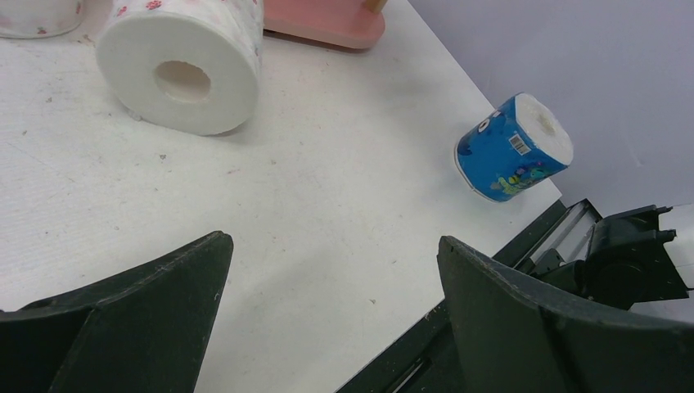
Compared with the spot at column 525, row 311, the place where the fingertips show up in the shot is higher.
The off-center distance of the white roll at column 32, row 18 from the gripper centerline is 23.2 cm to the left.
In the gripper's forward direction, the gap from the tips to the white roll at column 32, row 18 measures 18.9 cm.
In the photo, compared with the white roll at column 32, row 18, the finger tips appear lower.
